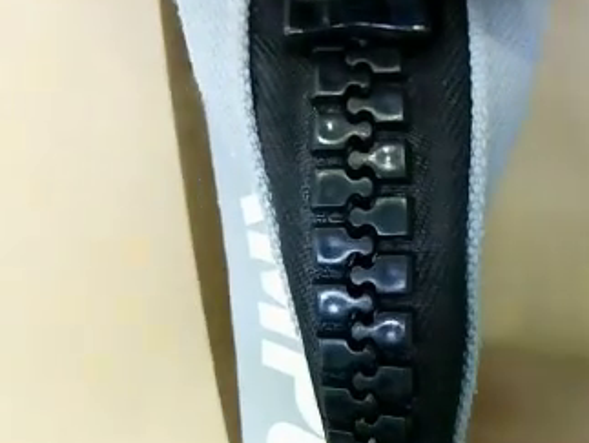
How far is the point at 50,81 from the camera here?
19.9 cm

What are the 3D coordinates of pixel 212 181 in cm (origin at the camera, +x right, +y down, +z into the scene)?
(-2.6, -1.3, 21.2)

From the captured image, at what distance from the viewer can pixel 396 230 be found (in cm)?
8.8

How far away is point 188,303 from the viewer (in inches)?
8.53

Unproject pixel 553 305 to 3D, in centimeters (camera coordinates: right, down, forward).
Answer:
(10.8, 3.4, 26.2)

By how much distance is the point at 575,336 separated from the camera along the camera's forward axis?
0.264 m

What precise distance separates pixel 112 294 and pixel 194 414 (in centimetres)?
5.3

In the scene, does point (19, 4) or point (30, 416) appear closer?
point (19, 4)

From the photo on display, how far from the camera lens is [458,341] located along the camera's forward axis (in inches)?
3.58

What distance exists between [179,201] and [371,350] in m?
0.127

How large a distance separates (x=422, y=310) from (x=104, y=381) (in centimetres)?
17.6

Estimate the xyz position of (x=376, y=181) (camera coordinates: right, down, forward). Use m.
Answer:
(0.011, -0.005, 0.089)

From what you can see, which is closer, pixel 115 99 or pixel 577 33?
pixel 115 99

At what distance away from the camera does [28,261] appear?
8.78 inches

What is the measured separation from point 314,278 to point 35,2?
0.500ft

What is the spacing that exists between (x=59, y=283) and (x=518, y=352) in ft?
0.627

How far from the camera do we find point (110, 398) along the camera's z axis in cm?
23.5

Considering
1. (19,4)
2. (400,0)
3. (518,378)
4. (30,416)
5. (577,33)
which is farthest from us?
(518,378)

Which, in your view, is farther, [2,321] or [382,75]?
[2,321]

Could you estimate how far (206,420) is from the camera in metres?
0.232

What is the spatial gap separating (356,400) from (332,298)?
1.5cm

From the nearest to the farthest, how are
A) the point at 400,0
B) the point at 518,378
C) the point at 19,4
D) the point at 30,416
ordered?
the point at 400,0
the point at 19,4
the point at 30,416
the point at 518,378

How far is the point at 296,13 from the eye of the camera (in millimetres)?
88
